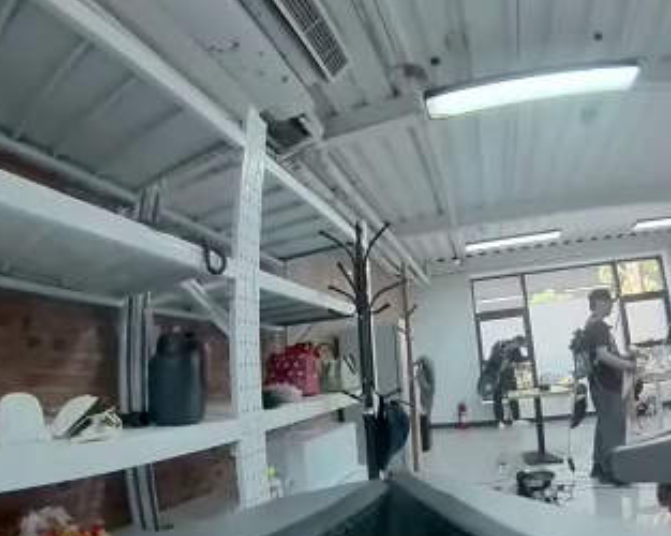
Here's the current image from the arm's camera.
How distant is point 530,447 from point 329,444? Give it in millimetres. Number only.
3102
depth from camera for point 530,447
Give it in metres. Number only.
2.935
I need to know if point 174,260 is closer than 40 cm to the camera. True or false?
false
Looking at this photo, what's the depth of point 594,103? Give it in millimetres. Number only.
1942
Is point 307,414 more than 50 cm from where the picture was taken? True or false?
true
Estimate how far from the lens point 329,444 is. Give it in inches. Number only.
49.5
